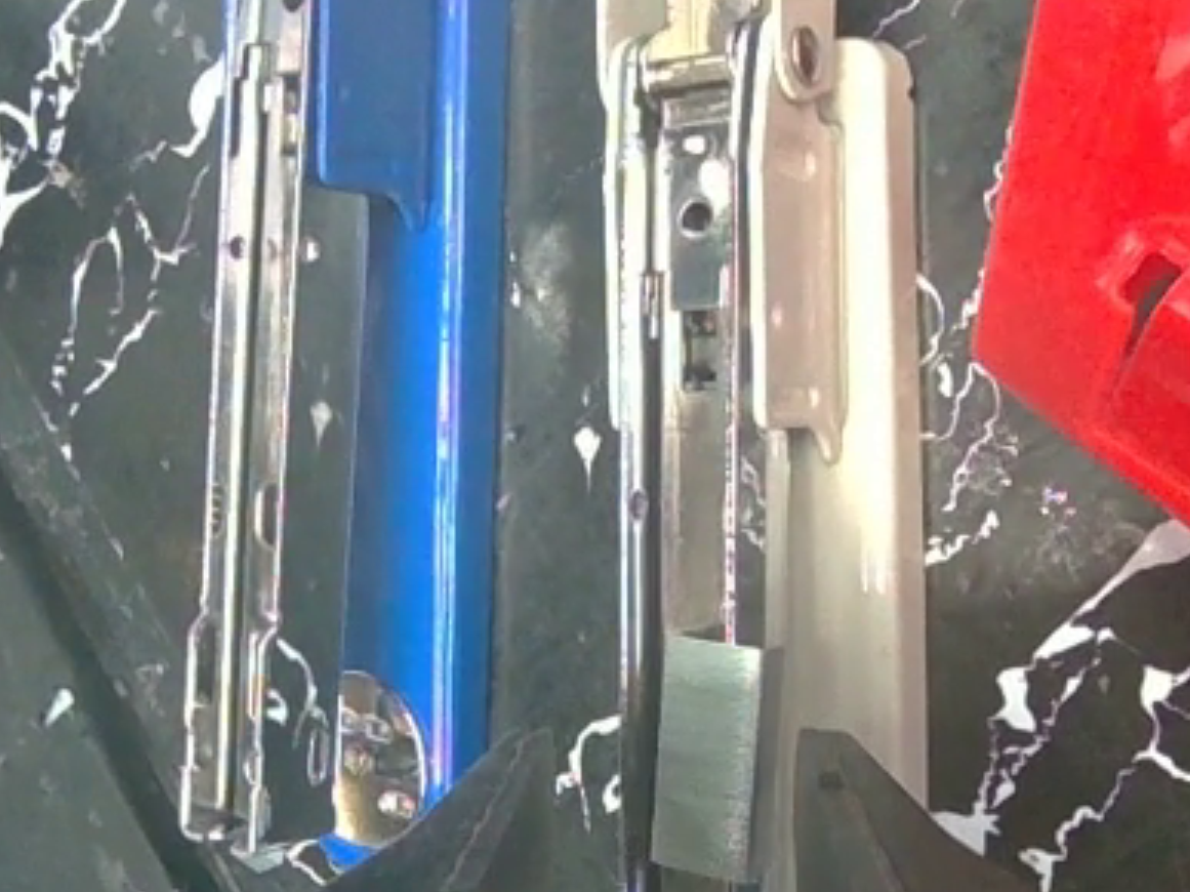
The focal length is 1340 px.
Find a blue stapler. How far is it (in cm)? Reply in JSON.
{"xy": [339, 635], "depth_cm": 19.3}
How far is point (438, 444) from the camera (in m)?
0.20
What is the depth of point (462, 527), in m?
0.20
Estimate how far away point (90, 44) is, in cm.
24.4
